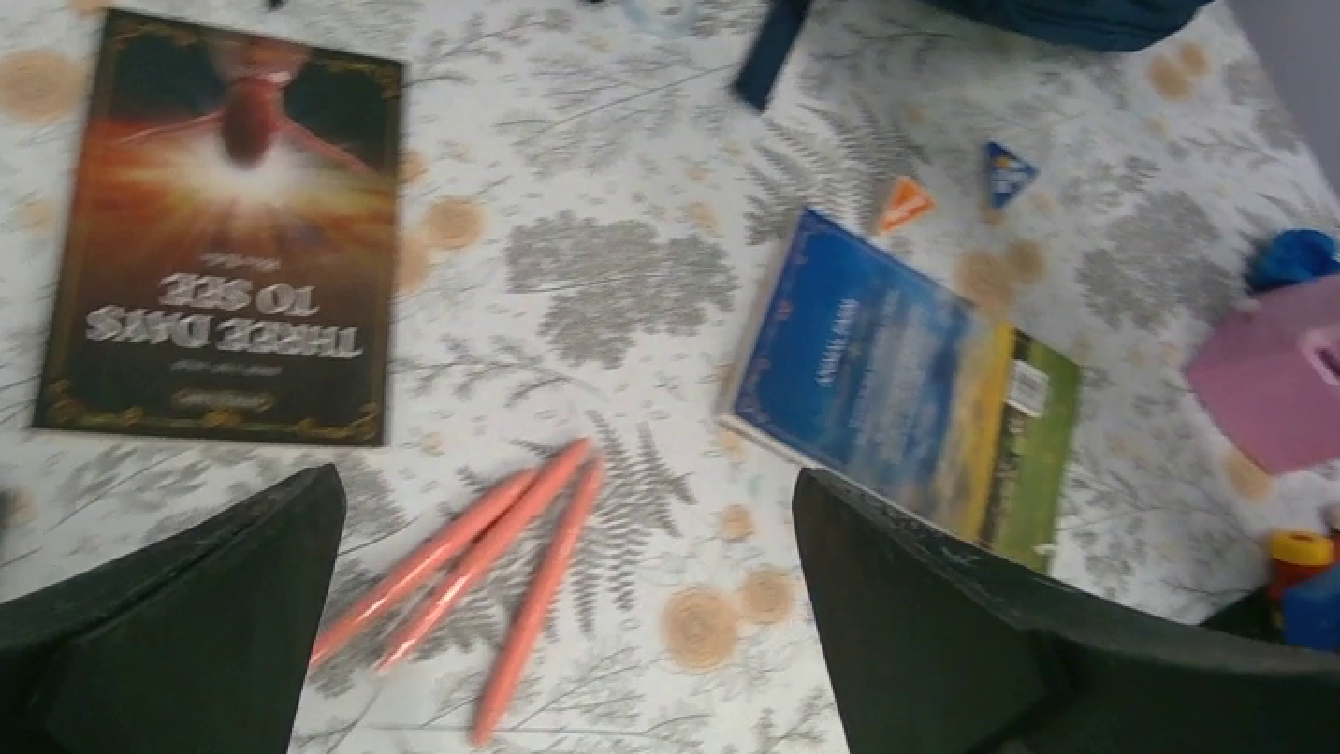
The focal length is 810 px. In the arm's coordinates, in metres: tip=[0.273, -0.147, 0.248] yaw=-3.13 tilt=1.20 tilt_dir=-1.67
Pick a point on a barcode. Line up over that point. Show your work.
Barcode: at (1026, 390)
Where the gripper would land: (423, 578)
Offset right in the image ≈ 0.351 m
Offset up in the image ≈ 0.118 m
Image right, in the arm's axes = (cos(yaw), sin(yaw)) = (cos(-3.13), sin(-3.13)) = (-1.000, -0.012)
Image up, in the arm's axes = (-sin(yaw), cos(yaw)) = (0.012, -1.000)
Move = offset right × image right + offset up × image up = 0.351 × (-1.000, -0.012) + 0.118 × (0.012, -1.000) = (-0.350, -0.122) m
Target = tip + move = (0.273, -0.147) + (-0.350, -0.122) = (-0.077, -0.269) m
Length of the move = √((-0.350)² + (-0.122)²) = 0.371 m
Already lined up (within 0.02 m)? 0.371 ≥ 0.02, so no
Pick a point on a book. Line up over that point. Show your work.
Book: at (227, 259)
Where the gripper would land: (423, 578)
Offset right in the image ≈ -0.099 m
Offset up in the image ≈ 0.140 m
Image right, in the arm's axes = (cos(yaw), sin(yaw)) = (cos(-3.13), sin(-3.13)) = (-1.000, -0.012)
Image up, in the arm's axes = (-sin(yaw), cos(yaw)) = (0.012, -1.000)
Move = offset right × image right + offset up × image up = -0.099 × (-1.000, -0.012) + 0.140 × (0.012, -1.000) = (0.101, -0.139) m
Target = tip + move = (0.273, -0.147) + (0.101, -0.139) = (0.374, -0.286) m
Length of the move = √(0.101² + (-0.139)²) = 0.172 m
Already lined up (within 0.02 m)? 0.172 ≥ 0.02, so no
